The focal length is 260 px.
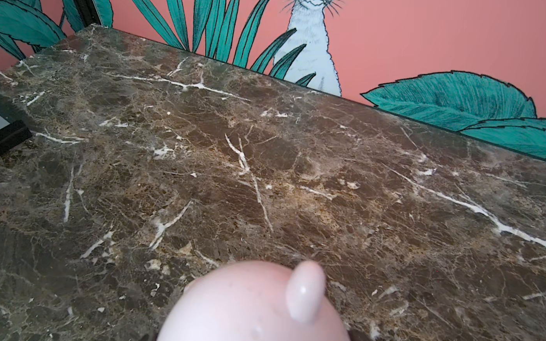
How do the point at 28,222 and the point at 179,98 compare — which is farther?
the point at 179,98

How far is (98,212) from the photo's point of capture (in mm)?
289

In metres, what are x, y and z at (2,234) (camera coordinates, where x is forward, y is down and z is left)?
(0.260, 0.066, 0.303)

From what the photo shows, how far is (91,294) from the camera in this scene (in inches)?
9.09

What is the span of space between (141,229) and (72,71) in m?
0.376

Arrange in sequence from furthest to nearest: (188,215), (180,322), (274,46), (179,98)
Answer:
(274,46) → (179,98) → (188,215) → (180,322)

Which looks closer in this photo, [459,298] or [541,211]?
[459,298]

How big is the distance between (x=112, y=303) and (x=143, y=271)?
0.124ft

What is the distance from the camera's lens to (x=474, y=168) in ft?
1.277

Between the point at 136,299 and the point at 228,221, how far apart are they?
0.394 ft

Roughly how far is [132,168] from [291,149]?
0.221 m

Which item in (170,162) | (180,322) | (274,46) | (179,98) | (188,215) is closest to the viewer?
(180,322)

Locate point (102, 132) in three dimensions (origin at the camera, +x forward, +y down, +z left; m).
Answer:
(0.375, -0.052, 0.256)

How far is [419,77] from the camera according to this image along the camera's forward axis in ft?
1.489

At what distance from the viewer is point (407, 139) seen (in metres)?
0.419

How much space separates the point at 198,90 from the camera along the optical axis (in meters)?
0.460

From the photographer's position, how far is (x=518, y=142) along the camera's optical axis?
1.482 ft

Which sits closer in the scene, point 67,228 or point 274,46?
point 67,228

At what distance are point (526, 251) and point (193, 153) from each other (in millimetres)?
408

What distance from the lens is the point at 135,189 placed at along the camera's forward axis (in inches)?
12.38

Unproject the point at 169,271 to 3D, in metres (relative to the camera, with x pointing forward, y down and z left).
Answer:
(0.253, 0.098, 0.108)

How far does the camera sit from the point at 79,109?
1.326 ft

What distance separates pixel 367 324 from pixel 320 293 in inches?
8.60
